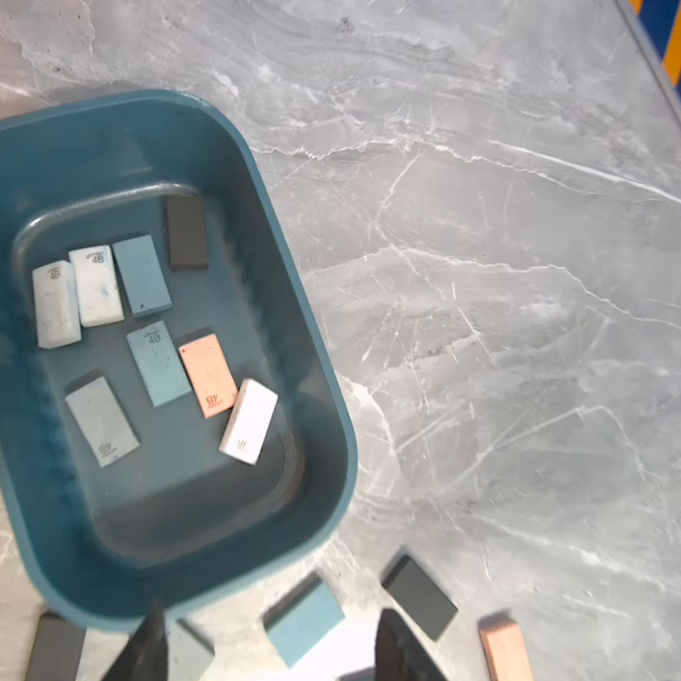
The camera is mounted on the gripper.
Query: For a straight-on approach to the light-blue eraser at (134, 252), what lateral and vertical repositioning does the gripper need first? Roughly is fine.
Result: 9 cm to the left, 3 cm up
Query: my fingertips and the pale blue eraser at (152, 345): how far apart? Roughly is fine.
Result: 20 cm
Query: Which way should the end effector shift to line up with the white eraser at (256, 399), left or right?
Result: left
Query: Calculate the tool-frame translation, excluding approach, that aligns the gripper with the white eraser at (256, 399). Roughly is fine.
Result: 1 cm to the left, 4 cm down
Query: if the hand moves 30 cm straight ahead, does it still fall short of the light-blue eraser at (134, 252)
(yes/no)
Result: no
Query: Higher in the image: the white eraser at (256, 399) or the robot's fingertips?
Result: the white eraser at (256, 399)
